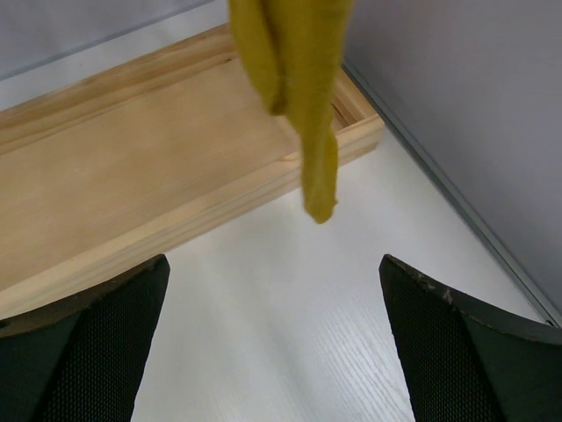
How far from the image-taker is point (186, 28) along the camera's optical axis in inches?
20.64

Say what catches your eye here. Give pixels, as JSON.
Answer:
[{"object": "hanging yellow sock", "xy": [299, 79]}]

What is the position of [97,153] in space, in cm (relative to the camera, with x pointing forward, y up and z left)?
(42.9, 7.6, 23.0)

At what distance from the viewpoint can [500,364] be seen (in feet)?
0.228

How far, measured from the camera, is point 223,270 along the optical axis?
1.208ft

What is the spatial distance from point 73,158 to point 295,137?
0.916ft

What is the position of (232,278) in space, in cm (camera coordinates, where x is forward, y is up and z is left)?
(36.4, -6.8, 5.1)

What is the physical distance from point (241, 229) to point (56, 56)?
412 millimetres

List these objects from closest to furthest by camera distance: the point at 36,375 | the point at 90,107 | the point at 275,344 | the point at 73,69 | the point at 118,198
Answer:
the point at 36,375
the point at 275,344
the point at 118,198
the point at 90,107
the point at 73,69

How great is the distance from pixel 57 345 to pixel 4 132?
458mm

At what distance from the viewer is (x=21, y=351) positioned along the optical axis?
0.065m

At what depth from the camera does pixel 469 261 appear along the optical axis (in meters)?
0.365

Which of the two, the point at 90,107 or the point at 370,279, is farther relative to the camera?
the point at 90,107

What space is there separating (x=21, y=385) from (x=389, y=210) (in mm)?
370

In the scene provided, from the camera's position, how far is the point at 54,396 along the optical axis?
0.247 ft

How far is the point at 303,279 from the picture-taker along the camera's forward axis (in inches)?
14.25

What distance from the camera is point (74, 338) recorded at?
81 mm

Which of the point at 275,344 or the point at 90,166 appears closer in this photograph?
the point at 275,344
